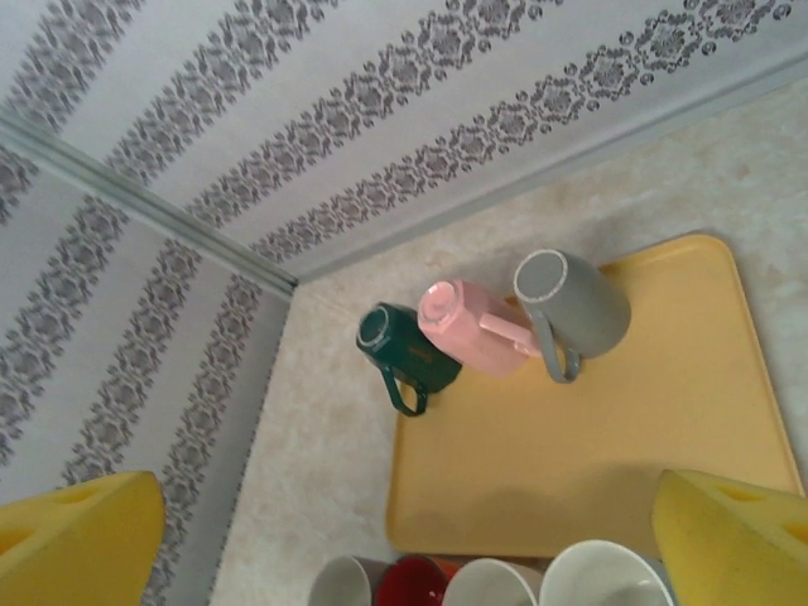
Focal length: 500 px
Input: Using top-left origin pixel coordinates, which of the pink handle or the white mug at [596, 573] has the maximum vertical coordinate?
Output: The white mug.
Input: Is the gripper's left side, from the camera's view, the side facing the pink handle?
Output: No.
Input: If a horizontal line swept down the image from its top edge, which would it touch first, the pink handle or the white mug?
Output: The pink handle.
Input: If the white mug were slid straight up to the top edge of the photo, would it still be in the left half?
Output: No.
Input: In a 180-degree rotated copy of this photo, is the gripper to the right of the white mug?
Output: Yes.
